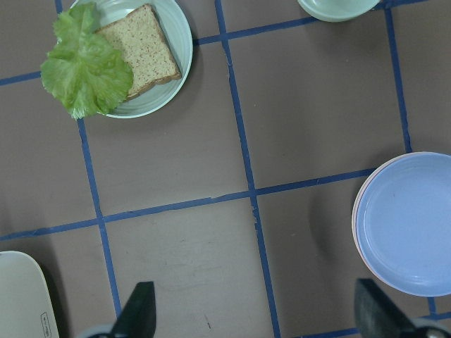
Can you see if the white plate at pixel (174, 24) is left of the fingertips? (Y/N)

Y.

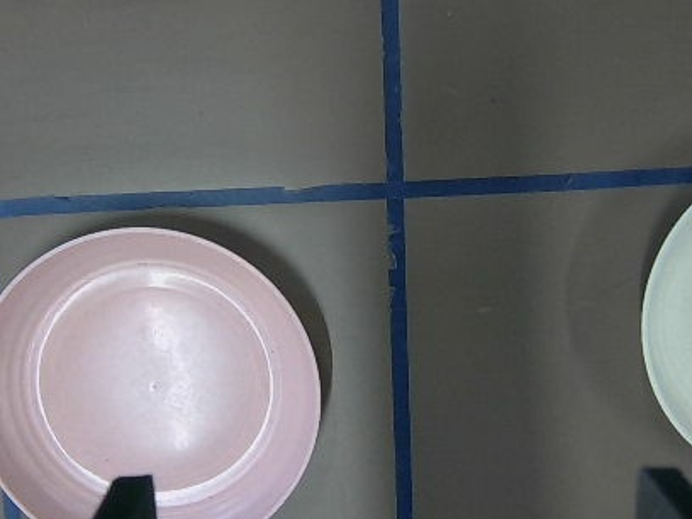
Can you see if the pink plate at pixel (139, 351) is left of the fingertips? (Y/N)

Y.

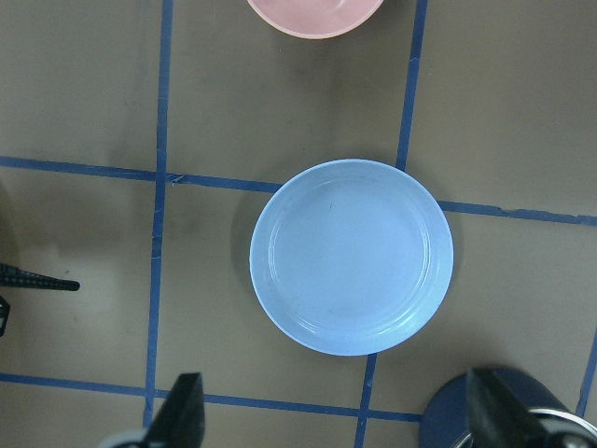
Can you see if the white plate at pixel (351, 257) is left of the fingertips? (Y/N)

N.

